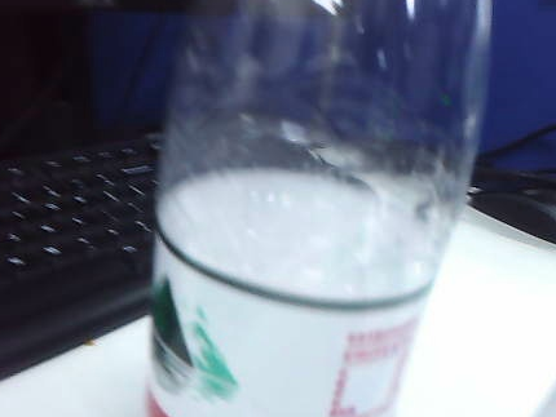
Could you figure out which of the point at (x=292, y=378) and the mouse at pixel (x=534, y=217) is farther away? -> The mouse at pixel (x=534, y=217).
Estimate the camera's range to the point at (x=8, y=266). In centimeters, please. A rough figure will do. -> 29 centimeters, roughly.
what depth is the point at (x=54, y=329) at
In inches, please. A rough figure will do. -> Somewhere near 11 inches.
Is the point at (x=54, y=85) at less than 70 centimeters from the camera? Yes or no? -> yes
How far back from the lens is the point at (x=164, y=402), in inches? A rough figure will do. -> Around 5 inches.
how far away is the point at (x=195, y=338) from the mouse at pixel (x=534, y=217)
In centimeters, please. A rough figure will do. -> Approximately 42 centimeters.
